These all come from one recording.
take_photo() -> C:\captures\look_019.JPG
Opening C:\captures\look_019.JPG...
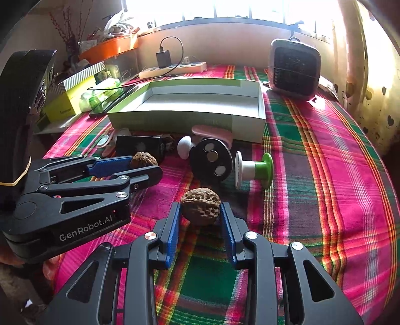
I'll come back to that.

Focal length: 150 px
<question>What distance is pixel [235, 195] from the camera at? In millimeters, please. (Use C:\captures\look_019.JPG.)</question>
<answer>Around 137 millimetres.</answer>
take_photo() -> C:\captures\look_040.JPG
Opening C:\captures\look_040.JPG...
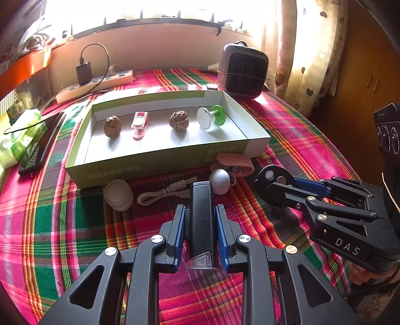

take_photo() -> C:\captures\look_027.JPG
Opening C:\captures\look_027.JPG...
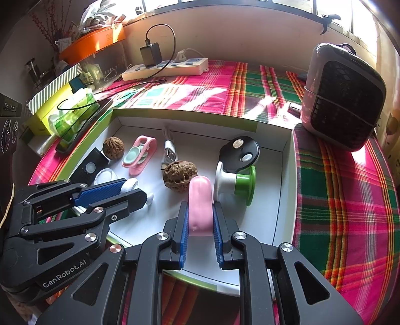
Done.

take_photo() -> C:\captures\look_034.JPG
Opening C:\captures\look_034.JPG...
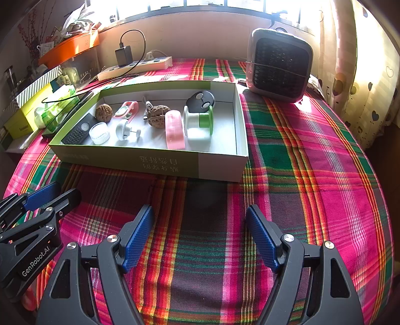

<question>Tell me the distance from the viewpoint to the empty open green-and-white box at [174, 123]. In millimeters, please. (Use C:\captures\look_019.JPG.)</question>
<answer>It's 193 millimetres away.</answer>
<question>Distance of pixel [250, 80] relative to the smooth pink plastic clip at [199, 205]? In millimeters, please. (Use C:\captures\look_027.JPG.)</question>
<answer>Around 297 millimetres.</answer>
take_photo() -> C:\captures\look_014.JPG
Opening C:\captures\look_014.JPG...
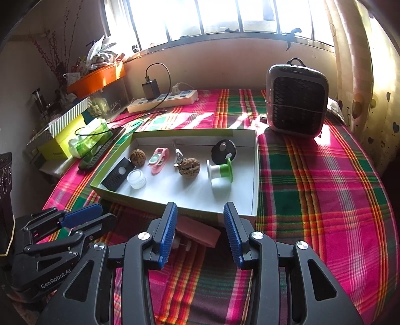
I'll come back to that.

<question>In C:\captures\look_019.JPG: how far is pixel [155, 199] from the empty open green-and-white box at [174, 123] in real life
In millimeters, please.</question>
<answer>It's about 103 millimetres.</answer>
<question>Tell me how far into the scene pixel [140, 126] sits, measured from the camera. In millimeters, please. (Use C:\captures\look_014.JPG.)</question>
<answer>I'd say 388 millimetres.</answer>
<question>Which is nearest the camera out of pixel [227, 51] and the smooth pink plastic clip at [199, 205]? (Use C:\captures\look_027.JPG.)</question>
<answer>The smooth pink plastic clip at [199, 205].</answer>
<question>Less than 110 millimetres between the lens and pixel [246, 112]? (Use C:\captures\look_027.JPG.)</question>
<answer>No.</answer>
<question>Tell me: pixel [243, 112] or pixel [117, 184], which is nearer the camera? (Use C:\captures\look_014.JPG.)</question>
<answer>That would be pixel [117, 184].</answer>
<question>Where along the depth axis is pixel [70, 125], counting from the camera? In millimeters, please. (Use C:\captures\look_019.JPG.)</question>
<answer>Somewhere near 324 millimetres.</answer>
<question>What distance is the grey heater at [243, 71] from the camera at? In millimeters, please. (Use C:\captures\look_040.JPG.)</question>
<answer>Its depth is about 281 millimetres.</answer>
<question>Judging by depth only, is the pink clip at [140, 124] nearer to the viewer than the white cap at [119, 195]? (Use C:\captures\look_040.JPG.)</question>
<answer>No.</answer>
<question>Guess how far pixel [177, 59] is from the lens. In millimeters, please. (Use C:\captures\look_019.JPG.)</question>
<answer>The camera is 558 millimetres from pixel [177, 59].</answer>
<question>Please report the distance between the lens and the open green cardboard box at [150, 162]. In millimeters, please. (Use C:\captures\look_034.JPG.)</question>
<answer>The depth is 128 millimetres.</answer>
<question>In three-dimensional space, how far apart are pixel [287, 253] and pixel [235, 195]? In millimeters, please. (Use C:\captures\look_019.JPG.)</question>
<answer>They're about 78 millimetres apart.</answer>
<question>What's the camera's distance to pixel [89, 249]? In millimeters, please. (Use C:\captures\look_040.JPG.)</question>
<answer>Close to 101 millimetres.</answer>
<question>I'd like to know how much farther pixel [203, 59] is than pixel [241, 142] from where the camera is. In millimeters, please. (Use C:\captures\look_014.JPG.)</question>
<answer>by 222 millimetres</answer>
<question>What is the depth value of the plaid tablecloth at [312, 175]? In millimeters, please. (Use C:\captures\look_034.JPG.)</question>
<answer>140 millimetres from the camera.</answer>
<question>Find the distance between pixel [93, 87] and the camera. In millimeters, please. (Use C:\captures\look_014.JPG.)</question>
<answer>That's 415 millimetres.</answer>
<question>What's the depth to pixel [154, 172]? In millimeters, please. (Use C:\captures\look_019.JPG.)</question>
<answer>Pixel [154, 172] sits about 138 millimetres away.</answer>
